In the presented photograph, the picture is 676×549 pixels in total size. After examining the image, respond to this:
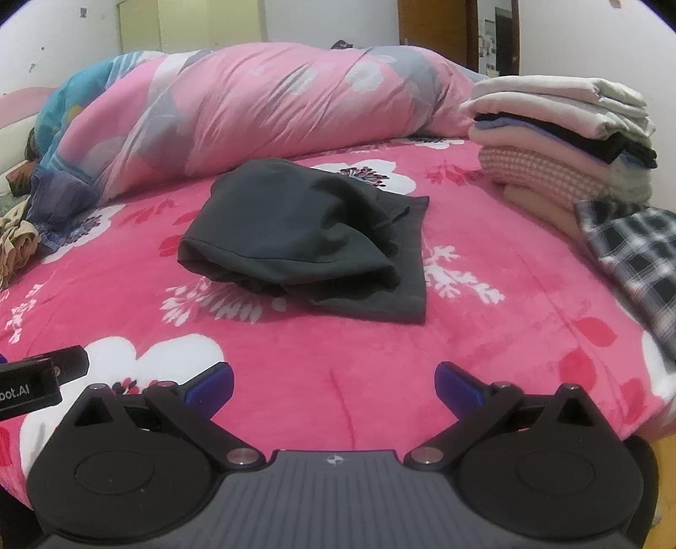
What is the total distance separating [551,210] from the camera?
1.326ft

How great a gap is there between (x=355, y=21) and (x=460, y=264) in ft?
8.501

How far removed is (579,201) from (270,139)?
0.595 metres

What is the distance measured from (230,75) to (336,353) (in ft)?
2.161

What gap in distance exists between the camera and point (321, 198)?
283mm

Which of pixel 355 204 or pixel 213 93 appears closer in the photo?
pixel 355 204

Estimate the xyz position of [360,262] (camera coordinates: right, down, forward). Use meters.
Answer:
(0.021, -0.024, 0.276)

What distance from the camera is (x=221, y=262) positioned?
25.6 cm

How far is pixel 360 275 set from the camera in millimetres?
296

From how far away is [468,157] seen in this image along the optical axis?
0.661 m

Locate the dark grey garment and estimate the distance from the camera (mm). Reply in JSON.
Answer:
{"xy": [308, 240], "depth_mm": 266}

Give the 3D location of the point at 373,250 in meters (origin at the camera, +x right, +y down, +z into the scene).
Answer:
(0.034, -0.037, 0.288)

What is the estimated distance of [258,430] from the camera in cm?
19.4

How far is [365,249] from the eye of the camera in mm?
287

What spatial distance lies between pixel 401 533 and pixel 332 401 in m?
0.176

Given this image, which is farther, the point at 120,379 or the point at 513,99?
the point at 513,99

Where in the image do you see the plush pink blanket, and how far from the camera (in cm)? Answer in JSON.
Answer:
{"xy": [485, 338], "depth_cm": 24.0}

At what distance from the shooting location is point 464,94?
74.0 centimetres

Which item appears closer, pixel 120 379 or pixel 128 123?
pixel 120 379
